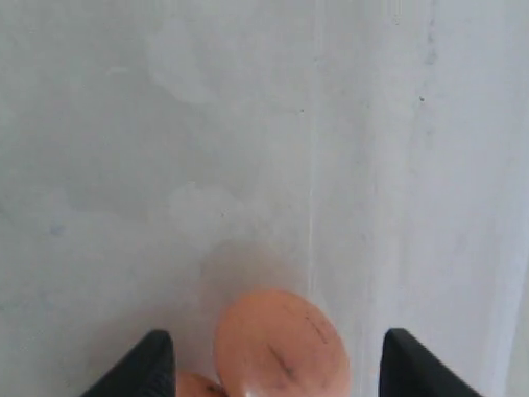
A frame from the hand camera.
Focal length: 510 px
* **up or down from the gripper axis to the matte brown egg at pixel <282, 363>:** down
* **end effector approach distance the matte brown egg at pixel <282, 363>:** 3.8 cm
